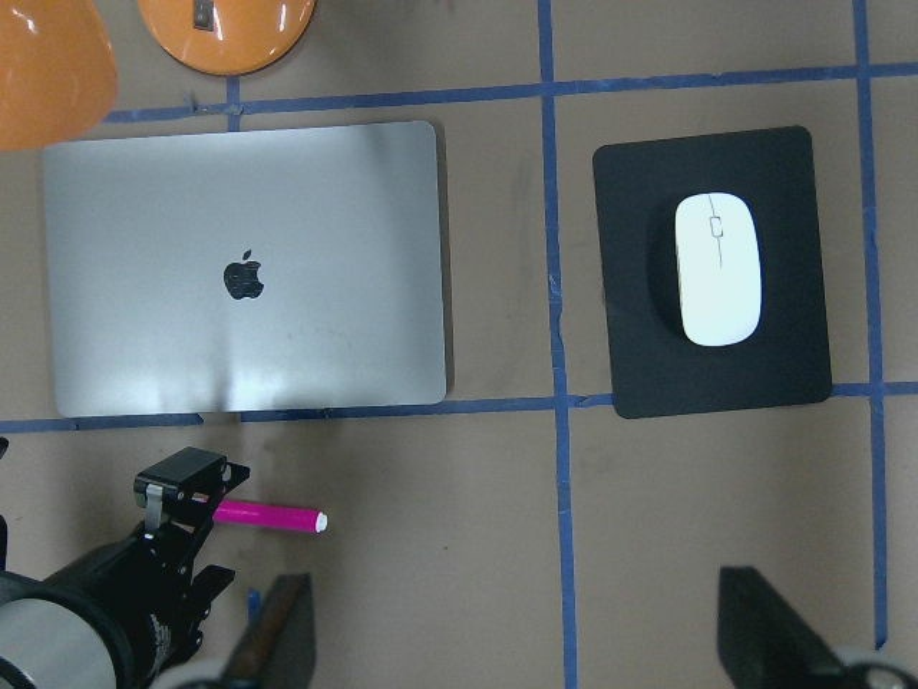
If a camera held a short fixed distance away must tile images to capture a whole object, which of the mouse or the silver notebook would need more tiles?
The silver notebook

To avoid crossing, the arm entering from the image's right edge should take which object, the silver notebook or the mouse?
The mouse

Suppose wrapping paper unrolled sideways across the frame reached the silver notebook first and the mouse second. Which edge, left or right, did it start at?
Left

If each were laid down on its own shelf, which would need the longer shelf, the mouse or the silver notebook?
The silver notebook

